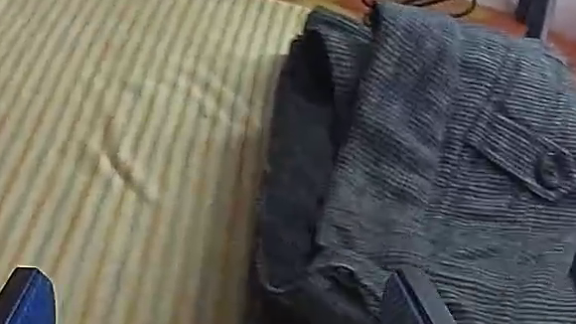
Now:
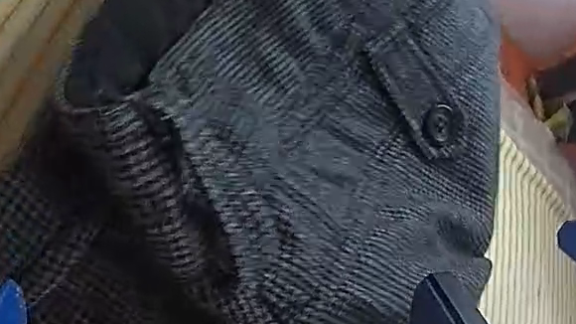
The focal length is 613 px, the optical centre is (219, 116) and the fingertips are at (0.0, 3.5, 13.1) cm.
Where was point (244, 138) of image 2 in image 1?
[403, 256]
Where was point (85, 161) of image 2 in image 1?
[299, 319]
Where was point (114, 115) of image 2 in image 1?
[309, 283]
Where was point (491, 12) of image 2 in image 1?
[558, 49]
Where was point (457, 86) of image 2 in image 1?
[552, 133]
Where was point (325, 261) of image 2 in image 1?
[493, 319]
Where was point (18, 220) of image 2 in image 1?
out of view
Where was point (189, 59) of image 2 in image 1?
[340, 213]
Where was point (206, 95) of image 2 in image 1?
[364, 236]
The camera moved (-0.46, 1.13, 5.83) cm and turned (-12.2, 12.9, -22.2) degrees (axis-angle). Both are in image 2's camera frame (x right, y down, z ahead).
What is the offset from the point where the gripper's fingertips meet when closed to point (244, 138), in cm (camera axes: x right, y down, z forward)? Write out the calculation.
Match in image 1: (403, 256)
Lens distortion: too large to triangulate
Depth ≈ 22.0 cm
Right of the camera = (x - centre x) · depth / focal length = (244 - 219) · 22.0 / 613 = 0.9 cm
Down from the camera = (y - centre y) · depth / focal length = (138 - 116) · 22.0 / 613 = 0.8 cm
From the fingertips = (right, down, depth) - fingertips = (0.9, 0.8, 22.0) - (0.0, 3.5, 13.1) = (0.9, -2.7, 8.9) cm
If I closed now, would that point be between the fingertips? no
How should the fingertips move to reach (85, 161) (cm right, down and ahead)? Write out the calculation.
Match in image 1: (299, 319)
Lens distortion: small
With the camera's turn undone = (299, 319) rotated by (12.2, -12.9, 22.2) degrees = (108, 174)
Parallax in x = 108 - 85 = 23 px
Pixels from centre = 108 - 219 = -111 px
Depth = (focal length · move right - pixels from centre · move ahead) / parallax = (613 · (-0.46) - (-111) · 5.83) / 23 = (-281.98 - (-647.13)) / 23 = 365.15 / 23 = 15.9 cm
Right of the camera = (x - centre x) · depth / focal length = (85 - 219) · 15.9 / 613 = -3.5 cm
Down from the camera = (y - centre y) · depth / focal length = (161 - 116) · 15.9 / 613 = 1.2 cm
From the fingertips = (right, down, depth) - fingertips = (-3.5, 1.2, 15.9) - (0.0, 3.5, 13.1) = (-3.5, -2.3, 2.8) cm
If I closed now, would that point be between the fingertips? no
